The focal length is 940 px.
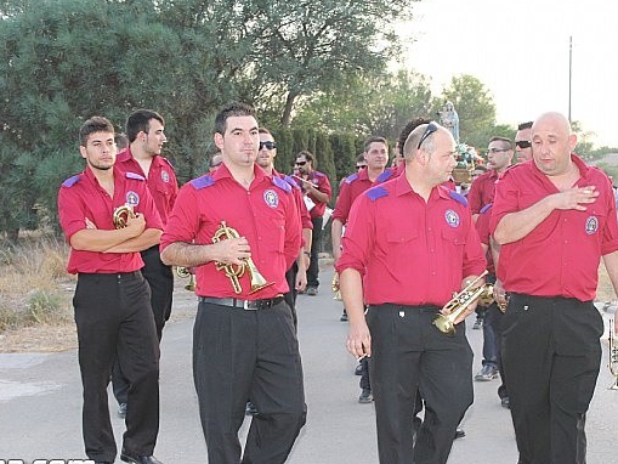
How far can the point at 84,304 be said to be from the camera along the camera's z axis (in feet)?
19.1

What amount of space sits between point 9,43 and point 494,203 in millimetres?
15941

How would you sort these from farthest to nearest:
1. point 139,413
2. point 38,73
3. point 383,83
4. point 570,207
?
point 383,83
point 38,73
point 139,413
point 570,207

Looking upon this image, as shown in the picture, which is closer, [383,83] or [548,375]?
[548,375]

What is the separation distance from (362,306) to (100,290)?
5.91 feet

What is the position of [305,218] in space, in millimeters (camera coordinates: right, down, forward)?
(-29, -112, 7551)

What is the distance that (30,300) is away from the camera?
12.1 meters

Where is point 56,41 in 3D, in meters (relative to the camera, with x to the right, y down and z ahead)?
(-5.02, -3.78, 18.67)

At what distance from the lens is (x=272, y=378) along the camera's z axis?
4927mm

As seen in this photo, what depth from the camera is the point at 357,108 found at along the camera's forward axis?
3074 centimetres

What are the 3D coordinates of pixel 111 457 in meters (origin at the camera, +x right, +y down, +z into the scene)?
(-1.23, 1.39, 5.81)

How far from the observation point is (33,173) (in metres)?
18.9

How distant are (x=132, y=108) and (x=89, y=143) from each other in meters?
13.8

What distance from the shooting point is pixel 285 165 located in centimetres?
2148

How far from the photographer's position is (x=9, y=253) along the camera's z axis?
16634 mm

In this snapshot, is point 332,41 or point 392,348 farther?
point 332,41

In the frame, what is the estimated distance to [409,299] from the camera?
4890mm

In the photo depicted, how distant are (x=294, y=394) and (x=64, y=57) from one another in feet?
51.1

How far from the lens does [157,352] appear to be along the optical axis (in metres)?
6.06

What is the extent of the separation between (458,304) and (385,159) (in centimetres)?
384

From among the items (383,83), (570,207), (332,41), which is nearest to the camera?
(570,207)

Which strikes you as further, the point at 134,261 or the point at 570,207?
the point at 134,261

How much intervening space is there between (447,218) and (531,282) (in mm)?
596
